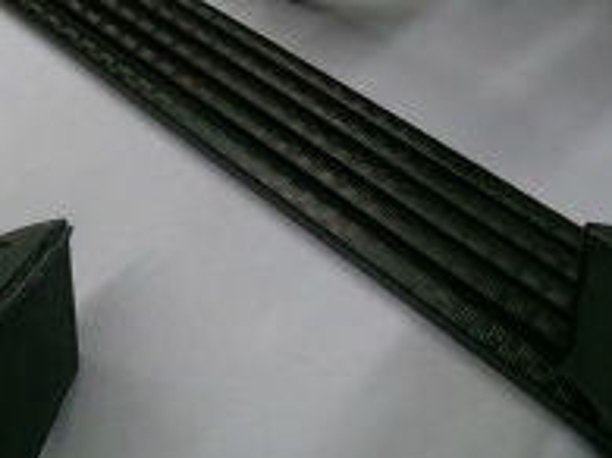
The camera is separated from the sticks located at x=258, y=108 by 4.9 in.
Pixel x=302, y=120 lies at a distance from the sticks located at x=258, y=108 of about 0.3 in.
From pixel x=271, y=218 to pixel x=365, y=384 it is 1.3 in.
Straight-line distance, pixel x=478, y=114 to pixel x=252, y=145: 1.8 in.
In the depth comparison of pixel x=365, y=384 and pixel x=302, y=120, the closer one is pixel x=365, y=384.
